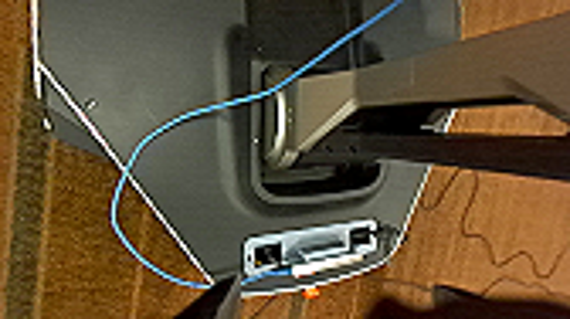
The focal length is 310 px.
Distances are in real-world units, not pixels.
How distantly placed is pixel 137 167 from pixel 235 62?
0.573ft

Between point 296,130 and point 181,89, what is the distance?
15.9 cm

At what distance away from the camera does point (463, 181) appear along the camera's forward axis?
42.48 inches

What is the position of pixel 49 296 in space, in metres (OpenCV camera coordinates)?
(-0.480, 0.280, 0.626)

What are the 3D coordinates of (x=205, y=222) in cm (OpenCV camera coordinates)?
(-10.2, 8.1, 39.5)

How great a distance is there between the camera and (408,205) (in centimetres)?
52.7

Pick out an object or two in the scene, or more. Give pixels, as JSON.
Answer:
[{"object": "blue cable", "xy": [130, 167]}]

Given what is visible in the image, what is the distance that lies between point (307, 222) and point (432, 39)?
1.259ft

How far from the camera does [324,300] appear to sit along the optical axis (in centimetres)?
91.2

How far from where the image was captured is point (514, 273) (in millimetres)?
1280

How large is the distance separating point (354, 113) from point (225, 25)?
0.674 ft

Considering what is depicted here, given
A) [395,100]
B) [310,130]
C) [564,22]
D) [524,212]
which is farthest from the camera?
[524,212]

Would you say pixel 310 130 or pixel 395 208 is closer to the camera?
pixel 310 130

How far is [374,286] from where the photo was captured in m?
0.985

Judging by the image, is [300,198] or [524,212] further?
[524,212]

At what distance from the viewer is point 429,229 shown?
3.434 ft

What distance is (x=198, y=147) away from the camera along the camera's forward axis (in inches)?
15.04

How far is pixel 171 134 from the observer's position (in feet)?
1.211
